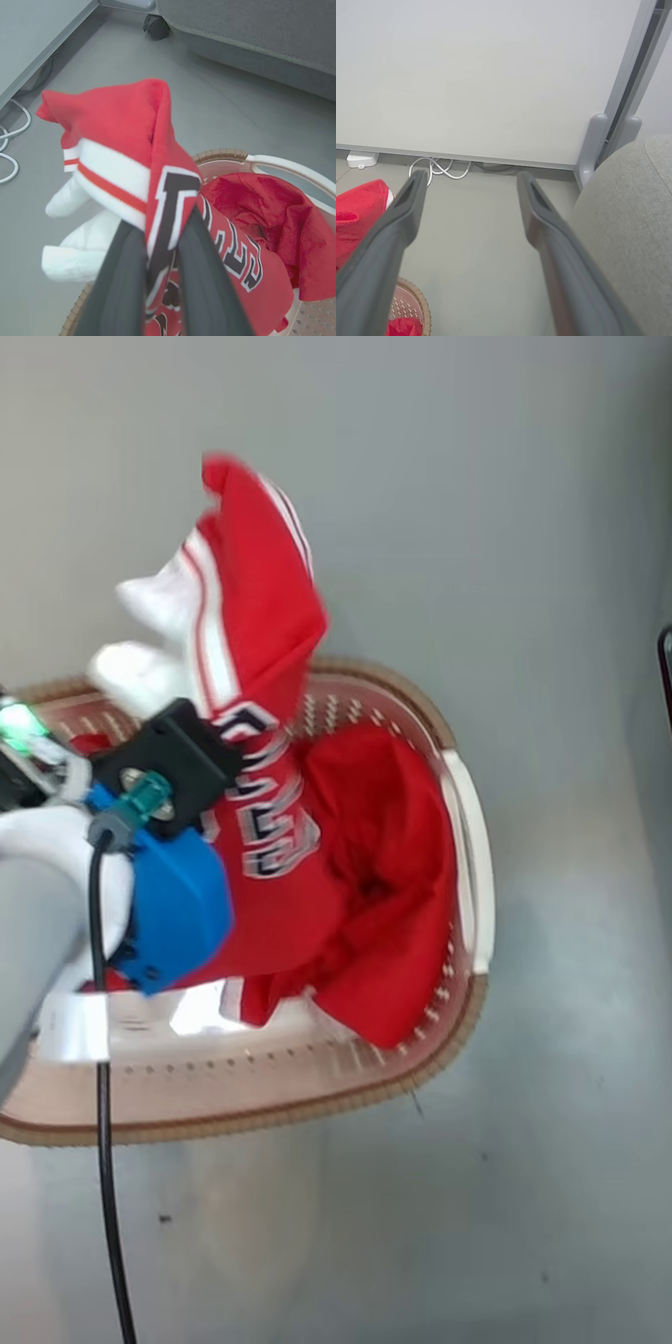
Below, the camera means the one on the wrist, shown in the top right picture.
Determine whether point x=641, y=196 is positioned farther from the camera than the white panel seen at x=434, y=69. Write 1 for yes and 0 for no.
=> 0
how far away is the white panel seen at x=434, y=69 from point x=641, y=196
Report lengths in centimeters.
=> Approx. 50 cm.
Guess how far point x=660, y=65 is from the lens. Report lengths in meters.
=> Approx. 0.52 m.
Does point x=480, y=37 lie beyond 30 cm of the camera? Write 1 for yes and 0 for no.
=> 1
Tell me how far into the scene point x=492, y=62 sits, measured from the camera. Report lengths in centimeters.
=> Approx. 52 cm.
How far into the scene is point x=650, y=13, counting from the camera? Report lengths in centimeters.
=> Approx. 46 cm.
